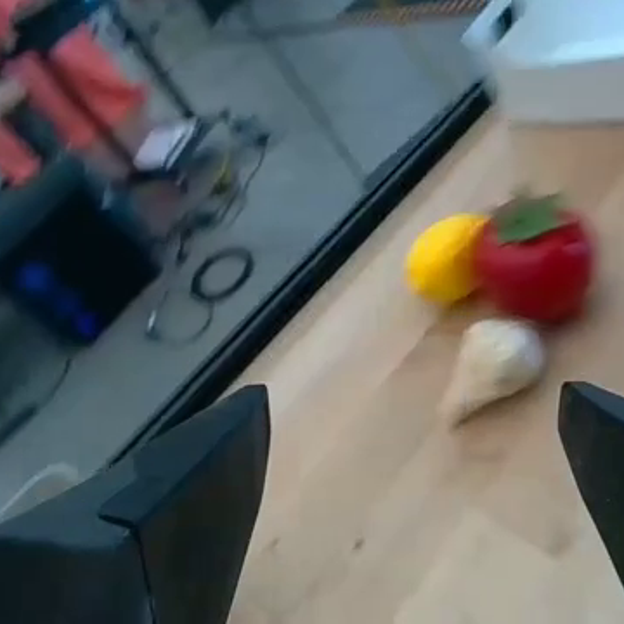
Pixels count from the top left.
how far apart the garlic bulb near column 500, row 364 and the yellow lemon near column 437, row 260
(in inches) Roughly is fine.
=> 3in.
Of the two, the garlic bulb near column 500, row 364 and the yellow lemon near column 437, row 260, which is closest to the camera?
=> The garlic bulb.
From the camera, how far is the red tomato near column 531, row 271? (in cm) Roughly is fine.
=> 29cm.
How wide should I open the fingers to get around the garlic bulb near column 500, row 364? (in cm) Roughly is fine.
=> 5cm.
